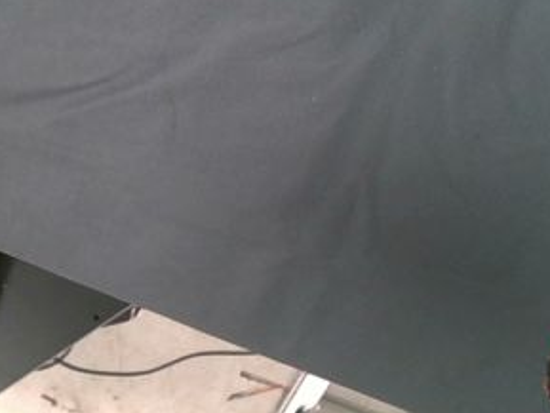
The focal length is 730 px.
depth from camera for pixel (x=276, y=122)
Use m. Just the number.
0.292

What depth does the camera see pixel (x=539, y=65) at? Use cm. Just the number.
29.3

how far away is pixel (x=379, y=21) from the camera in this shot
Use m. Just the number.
0.280

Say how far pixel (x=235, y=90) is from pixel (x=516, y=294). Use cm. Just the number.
14.9

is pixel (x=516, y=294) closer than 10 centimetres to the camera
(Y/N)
N

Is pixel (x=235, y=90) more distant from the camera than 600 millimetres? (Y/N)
N

